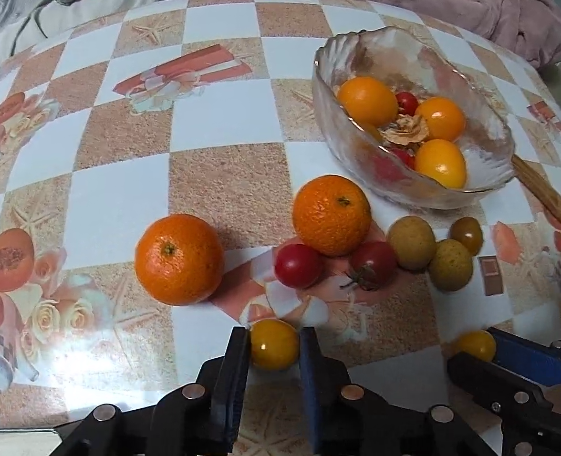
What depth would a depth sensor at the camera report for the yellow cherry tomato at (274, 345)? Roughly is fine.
~11 cm
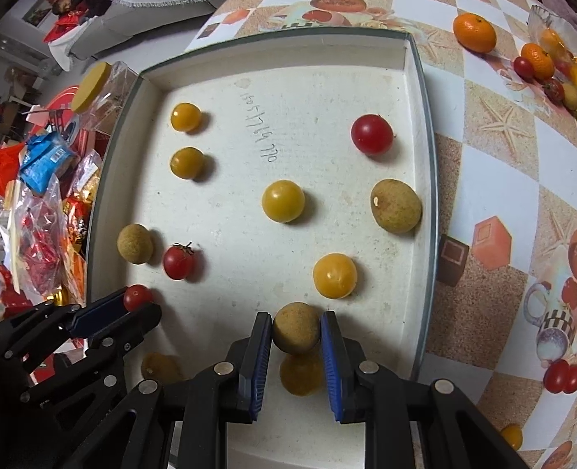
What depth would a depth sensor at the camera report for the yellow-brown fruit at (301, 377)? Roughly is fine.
~11 cm
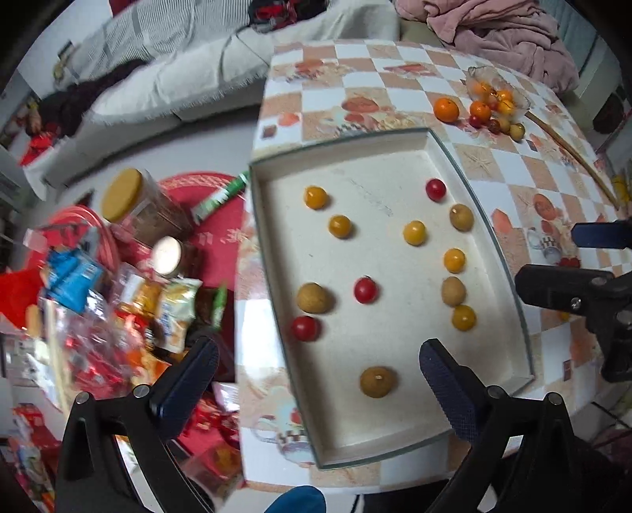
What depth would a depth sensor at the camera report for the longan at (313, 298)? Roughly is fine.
~19 cm
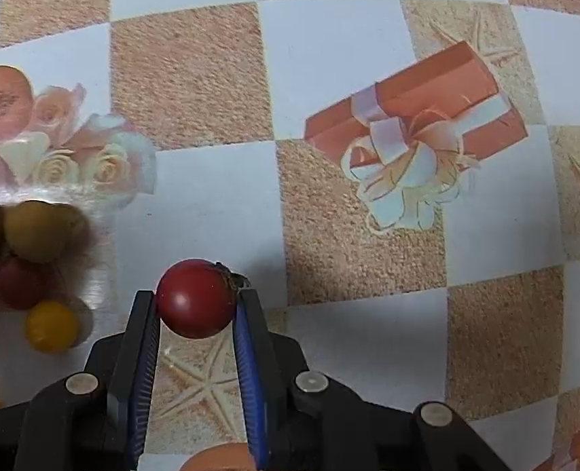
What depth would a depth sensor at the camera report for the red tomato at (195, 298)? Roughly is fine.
~10 cm
